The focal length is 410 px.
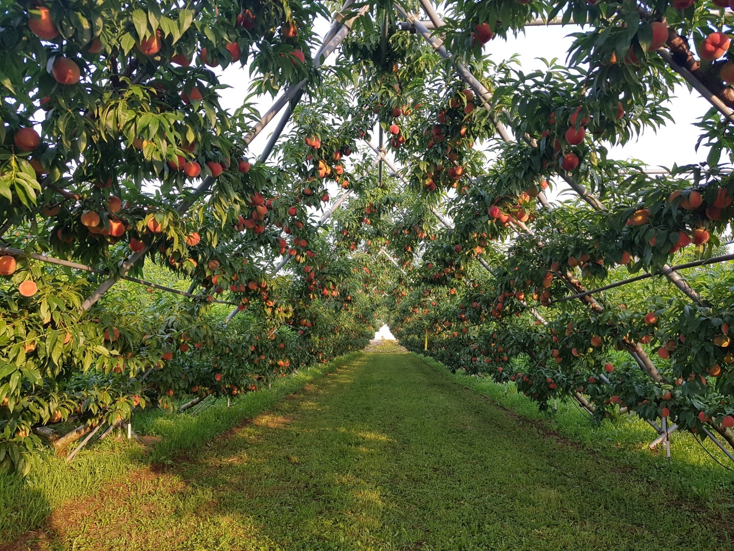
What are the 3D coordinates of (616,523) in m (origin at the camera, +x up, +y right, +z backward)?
(-2.47, 2.49, -4.05)

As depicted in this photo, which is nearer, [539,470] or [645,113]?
[645,113]

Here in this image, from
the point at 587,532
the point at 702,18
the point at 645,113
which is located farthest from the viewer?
the point at 587,532

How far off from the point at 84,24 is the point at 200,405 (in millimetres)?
7684

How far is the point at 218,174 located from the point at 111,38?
994 mm

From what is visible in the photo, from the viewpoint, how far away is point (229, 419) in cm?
766

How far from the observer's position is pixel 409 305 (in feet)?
59.1

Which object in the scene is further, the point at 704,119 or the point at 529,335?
the point at 529,335

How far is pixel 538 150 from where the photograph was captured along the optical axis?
327cm

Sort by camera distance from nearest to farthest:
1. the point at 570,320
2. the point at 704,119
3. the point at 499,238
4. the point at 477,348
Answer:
the point at 704,119 → the point at 570,320 → the point at 499,238 → the point at 477,348

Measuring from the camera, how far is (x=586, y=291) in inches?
181

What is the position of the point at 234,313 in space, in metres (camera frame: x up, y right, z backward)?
(-0.67, -2.35, -7.20)

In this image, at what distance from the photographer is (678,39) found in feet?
6.14

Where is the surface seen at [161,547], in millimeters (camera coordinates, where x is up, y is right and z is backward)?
(-2302, -1745, -3441)

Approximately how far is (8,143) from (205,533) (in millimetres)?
3427

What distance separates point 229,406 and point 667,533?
7148mm

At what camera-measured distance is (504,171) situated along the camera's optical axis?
14.1ft

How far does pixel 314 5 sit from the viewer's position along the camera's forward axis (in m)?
2.50

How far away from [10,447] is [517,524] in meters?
4.28

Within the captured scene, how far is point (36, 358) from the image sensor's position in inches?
102

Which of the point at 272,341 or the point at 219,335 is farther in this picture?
the point at 272,341

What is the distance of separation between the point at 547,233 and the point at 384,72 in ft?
9.78

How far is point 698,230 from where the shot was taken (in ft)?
8.13
